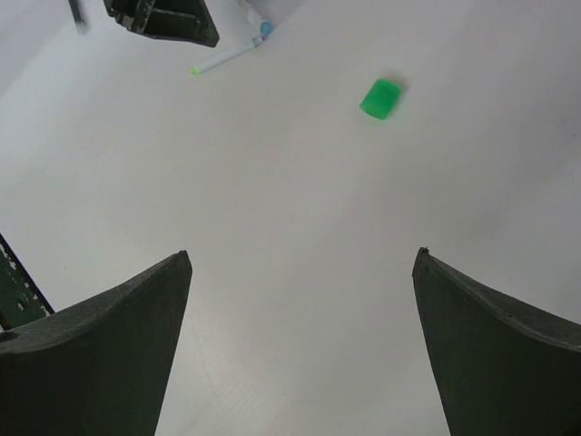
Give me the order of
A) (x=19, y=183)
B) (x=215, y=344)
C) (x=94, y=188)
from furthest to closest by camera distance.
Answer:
(x=19, y=183) → (x=94, y=188) → (x=215, y=344)

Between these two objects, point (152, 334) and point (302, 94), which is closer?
point (152, 334)

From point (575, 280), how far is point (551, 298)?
0.022m

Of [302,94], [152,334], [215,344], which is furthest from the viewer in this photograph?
[302,94]

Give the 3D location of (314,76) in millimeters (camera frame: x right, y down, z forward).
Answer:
(24, -137, 380)

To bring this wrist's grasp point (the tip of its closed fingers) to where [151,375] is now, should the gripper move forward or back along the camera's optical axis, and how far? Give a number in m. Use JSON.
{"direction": "back", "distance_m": 0.038}

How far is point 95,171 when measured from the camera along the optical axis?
42.3cm

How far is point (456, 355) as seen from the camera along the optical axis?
0.105m

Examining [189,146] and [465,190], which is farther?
[189,146]

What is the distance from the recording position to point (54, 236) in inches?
16.47

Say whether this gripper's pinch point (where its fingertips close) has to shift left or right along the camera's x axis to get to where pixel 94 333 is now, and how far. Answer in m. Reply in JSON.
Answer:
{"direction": "left", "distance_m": 0.045}

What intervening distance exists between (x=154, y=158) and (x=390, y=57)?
0.254m

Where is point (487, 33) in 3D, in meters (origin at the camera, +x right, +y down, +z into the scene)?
(0.179, -0.168, 0.345)

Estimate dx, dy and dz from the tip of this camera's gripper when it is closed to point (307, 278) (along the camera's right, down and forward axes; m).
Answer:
(0.011, 0.035, 0.190)

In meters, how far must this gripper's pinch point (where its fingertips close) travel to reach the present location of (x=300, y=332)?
0.199

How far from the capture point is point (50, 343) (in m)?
0.070

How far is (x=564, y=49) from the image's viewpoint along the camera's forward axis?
1.066 ft

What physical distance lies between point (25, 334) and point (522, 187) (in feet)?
1.109

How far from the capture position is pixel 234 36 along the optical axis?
415 millimetres

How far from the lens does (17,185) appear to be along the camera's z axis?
447 millimetres

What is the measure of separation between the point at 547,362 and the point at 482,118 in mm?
311

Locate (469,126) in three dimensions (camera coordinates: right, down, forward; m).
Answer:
(0.155, -0.079, 0.331)

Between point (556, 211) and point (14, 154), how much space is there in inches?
21.87

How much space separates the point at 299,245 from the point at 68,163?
0.912 feet

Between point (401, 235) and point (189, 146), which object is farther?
point (189, 146)

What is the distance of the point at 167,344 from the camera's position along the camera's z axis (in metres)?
0.125

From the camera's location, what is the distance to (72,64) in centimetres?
46.6
